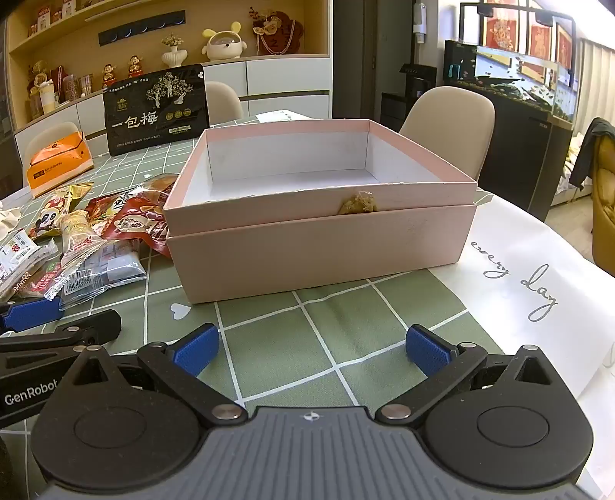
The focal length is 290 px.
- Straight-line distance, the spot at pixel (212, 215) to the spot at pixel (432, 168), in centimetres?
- ~17.3 centimetres
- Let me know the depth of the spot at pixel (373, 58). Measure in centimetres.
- About 245.1 centimetres.
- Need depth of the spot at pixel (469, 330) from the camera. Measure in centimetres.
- 15.3 centimetres.
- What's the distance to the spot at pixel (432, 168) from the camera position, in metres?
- It's roughly 0.211 metres from the lens.
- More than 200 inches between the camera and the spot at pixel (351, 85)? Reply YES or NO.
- NO
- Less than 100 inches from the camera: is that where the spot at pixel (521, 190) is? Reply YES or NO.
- YES
